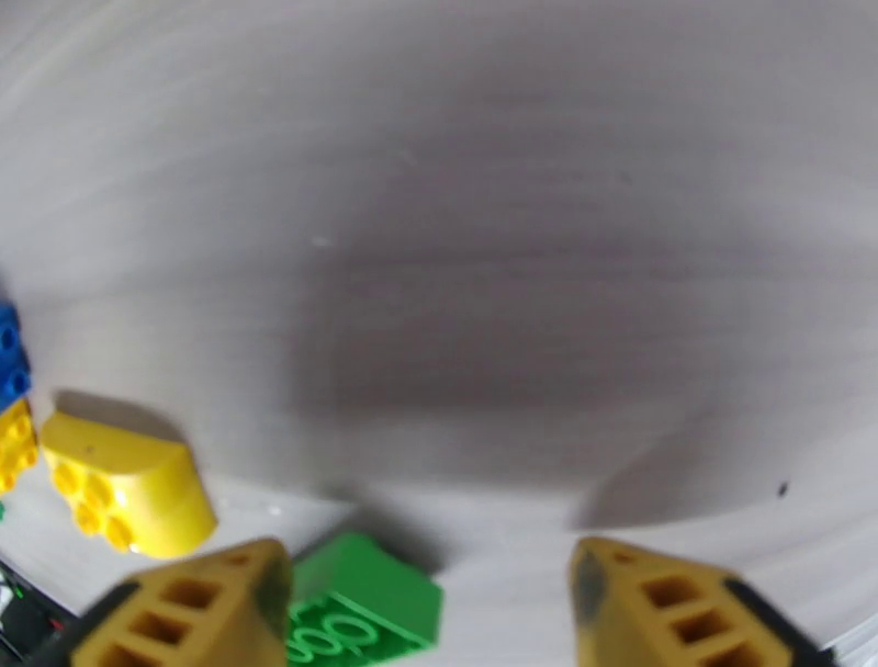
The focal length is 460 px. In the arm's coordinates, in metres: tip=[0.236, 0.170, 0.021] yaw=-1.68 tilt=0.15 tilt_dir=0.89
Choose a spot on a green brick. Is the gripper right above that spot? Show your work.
Green brick: pixel (362, 613)
Where the gripper would land: (452, 525)
Gap right in the picture ≈ -0.016 m
Gap up in the picture ≈ -0.007 m
Picture right, in the arm's axes = (cos(yaw), sin(yaw)) = (cos(-1.68), sin(-1.68)) = (-0.109, -0.994)
Picture up, in the arm's axes = (-sin(yaw), cos(yaw)) = (0.994, -0.109)
Move = gap right × picture right + gap up × picture up = -0.016 × (-0.109, -0.994) + (-0.007) × (0.994, -0.109) = (-0.005, 0.017) m
New position = tip + move = (0.236, 0.170) + (-0.005, 0.017) = (0.231, 0.187) m
Distance to move = √((-0.005)² + 0.017²) = 0.018 m
Lined up (within 0.02 m)? 0.018 < 0.02, so yes
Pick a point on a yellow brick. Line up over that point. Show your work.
Yellow brick: pixel (127, 483)
Where the gripper would land: (452, 525)
Gap right in the picture ≈ -0.078 m
Gap up in the picture ≈ 0.014 m
Picture right, in the arm's axes = (cos(yaw), sin(yaw)) = (cos(-1.68), sin(-1.68)) = (-0.109, -0.994)
Picture up, in the arm's axes = (-sin(yaw), cos(yaw)) = (0.994, -0.109)
Move = gap right × picture right + gap up × picture up = -0.078 × (-0.109, -0.994) + 0.014 × (0.994, -0.109) = (0.022, 0.076) m
New position = tip + move = (0.236, 0.170) + (0.022, 0.076) = (0.258, 0.246) m
Distance to move = √(0.022² + 0.076²) = 0.079 m
Lined up before moving (within 0.02 m)? 0.079 ≥ 0.02, so no
